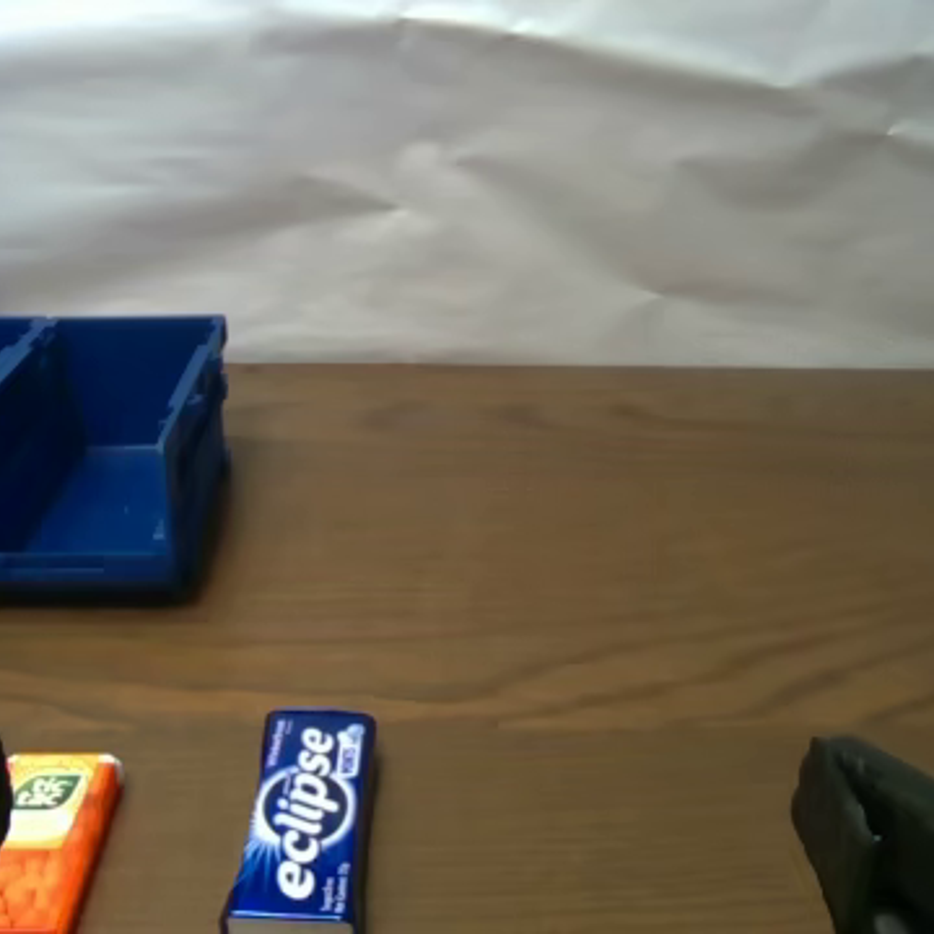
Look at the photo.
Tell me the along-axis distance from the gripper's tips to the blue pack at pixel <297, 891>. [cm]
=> roughly 8.0 centimetres
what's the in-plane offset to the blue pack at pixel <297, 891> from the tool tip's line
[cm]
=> left: 3.4 centimetres, down: 14.1 centimetres
